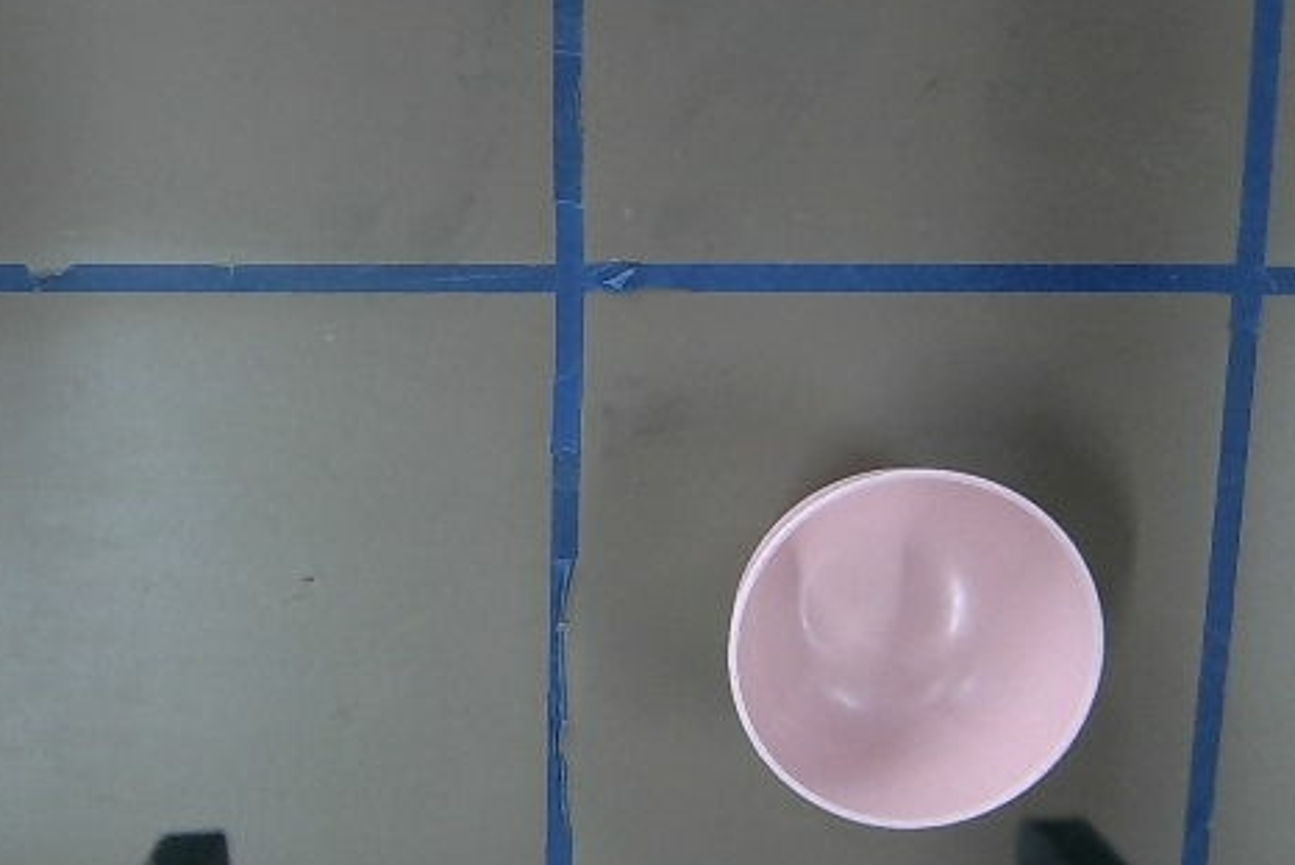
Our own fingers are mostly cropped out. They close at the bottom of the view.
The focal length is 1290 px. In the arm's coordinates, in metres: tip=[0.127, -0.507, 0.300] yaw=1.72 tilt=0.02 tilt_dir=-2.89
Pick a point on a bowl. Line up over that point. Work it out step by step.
Bowl: pixel (918, 646)
Where the gripper would land: (563, 482)
Error right in the picture ≈ 0.127 m
Error up in the picture ≈ -0.063 m
Picture right, in the arm's axes = (cos(yaw), sin(yaw)) = (cos(1.72), sin(1.72)) = (-0.149, 0.989)
Picture up, in the arm's axes = (-sin(yaw), cos(yaw)) = (-0.989, -0.149)
Move = error right × picture right + error up × picture up = 0.127 × (-0.149, 0.989) + (-0.063) × (-0.989, -0.149) = (0.043, 0.135) m
New position = tip + move = (0.127, -0.507) + (0.043, 0.135) = (0.170, -0.372) m
Distance to move = √(0.043² + 0.135²) = 0.142 m
Already lined up (within 0.02 m)? 0.142 ≥ 0.02, so no
